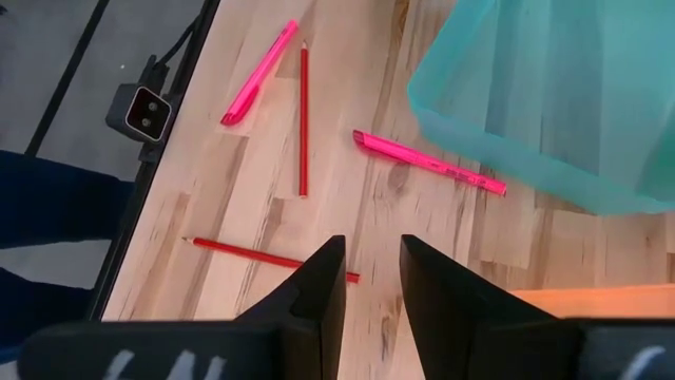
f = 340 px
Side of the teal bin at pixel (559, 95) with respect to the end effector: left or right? Right.
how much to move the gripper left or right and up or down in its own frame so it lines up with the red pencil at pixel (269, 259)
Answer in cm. Left by 7.7 cm and down by 10.9 cm.
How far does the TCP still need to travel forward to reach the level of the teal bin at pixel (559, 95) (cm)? 20.9 cm.
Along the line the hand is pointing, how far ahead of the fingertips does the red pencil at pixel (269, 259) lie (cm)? 16.7 cm.
